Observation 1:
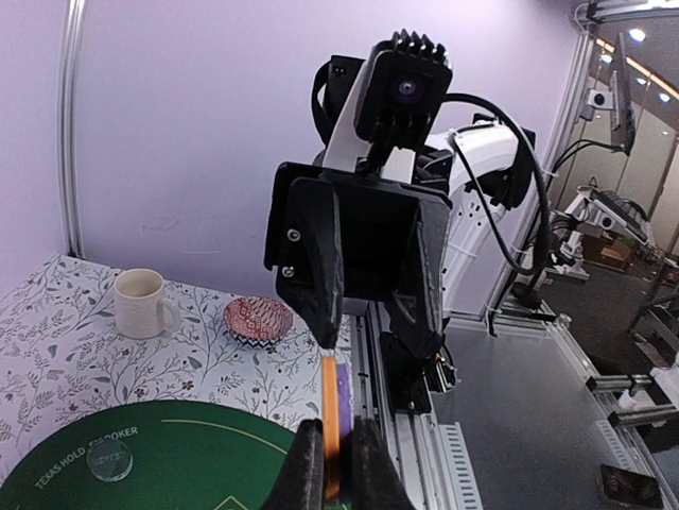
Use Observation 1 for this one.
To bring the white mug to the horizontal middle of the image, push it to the right.
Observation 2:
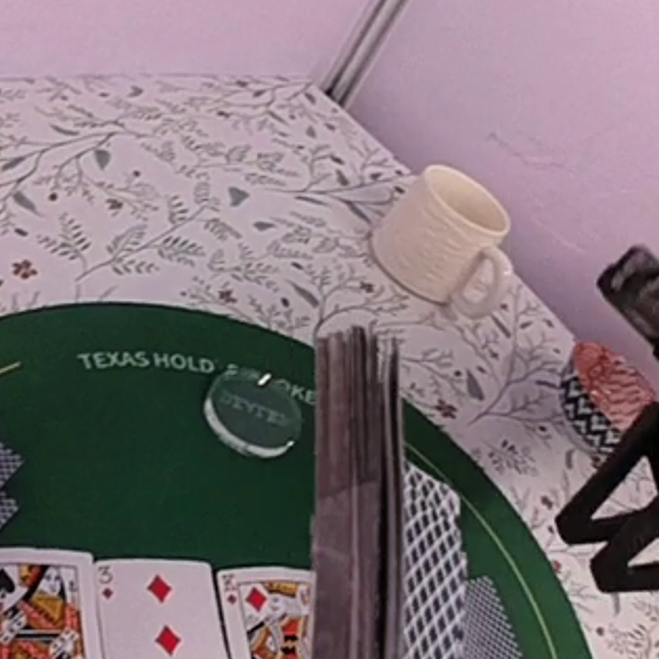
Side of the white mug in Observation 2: right.
